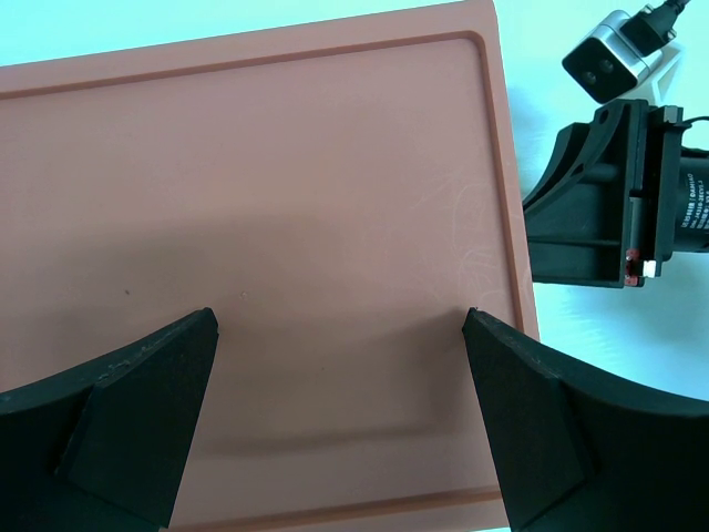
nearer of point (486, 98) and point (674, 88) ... point (486, 98)
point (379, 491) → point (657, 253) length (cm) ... 18.6
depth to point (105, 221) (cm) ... 15.2
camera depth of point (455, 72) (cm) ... 15.0
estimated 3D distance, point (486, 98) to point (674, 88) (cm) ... 32.1
